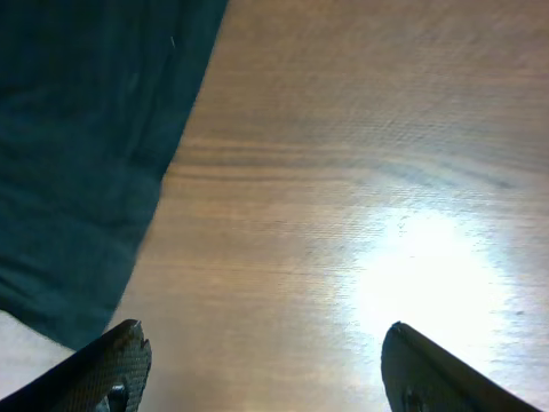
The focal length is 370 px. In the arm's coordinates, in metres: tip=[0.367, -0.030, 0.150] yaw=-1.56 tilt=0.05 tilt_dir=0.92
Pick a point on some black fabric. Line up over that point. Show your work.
Black fabric: pixel (52, 85)
Going straight down, the gripper lands at: (277, 163)
Offset right in the image ≈ -0.142 m
Offset up in the image ≈ 0.049 m
Image right, in the arm's axes = (cos(yaw), sin(yaw)) = (cos(-1.56), sin(-1.56)) = (0.011, -1.000)
Image up, in the arm's axes = (-sin(yaw), cos(yaw)) = (1.000, 0.011)
Move = offset right · image right + offset up · image up = -0.142 · (0.011, -1.000) + 0.049 · (1.000, 0.011) = (0.047, 0.143) m
New position = tip + move = (0.367, -0.030) + (0.047, 0.143) = (0.414, 0.113) m
Length of the move = √(0.047² + 0.143²) = 0.151 m
Lined up to begin with (within 0.02 m)? 0.151 ≥ 0.02, so no
